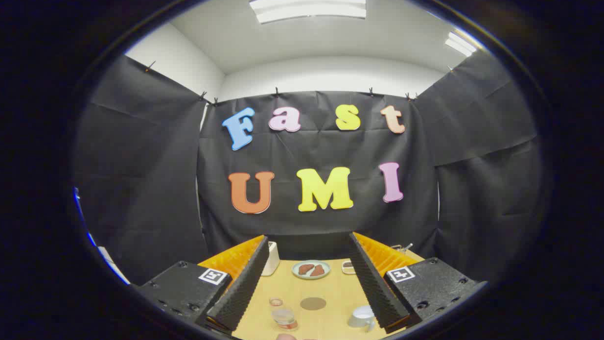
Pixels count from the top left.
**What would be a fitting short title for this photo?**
Gripper Before a Lettered Black Backdrop

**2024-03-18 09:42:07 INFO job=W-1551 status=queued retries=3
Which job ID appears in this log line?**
The job ID in the log line is W-1551.

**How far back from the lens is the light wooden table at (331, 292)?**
46 centimeters

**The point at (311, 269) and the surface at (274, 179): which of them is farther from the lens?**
The surface at (274, 179)

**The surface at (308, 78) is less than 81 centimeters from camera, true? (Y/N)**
N

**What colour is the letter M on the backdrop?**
The letter M is yellow.

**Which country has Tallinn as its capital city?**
Estonia

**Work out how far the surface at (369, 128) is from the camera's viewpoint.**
111 centimeters

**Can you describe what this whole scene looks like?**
A fisheye view shows the two jaws of a gripper reaching over a light wooden table with a plate and a few other small items on it. Behind the table, black cloth hangs as a backdrop, decorated with large colourful letters. Ceiling lights are visible above.

